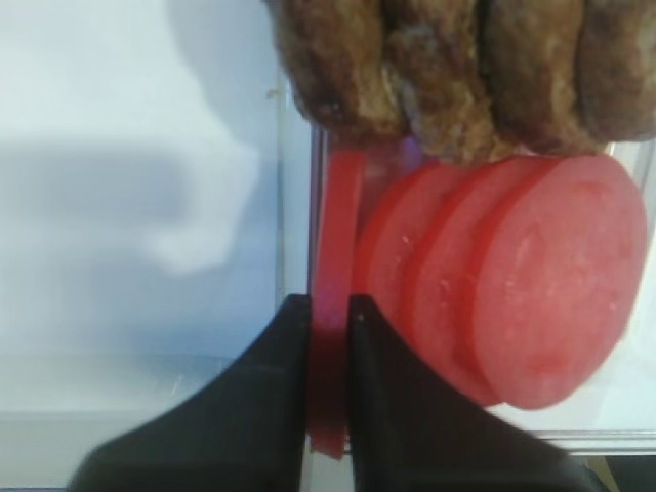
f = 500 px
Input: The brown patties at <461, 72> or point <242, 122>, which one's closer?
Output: Going with the brown patties at <461, 72>.
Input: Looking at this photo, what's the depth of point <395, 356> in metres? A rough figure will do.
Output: Its depth is about 0.09m.
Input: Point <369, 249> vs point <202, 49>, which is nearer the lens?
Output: Point <369, 249> is closer.
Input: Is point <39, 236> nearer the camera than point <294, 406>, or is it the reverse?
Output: Point <294, 406>, I think.
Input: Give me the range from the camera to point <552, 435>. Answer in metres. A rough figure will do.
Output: I'd say 0.21m.
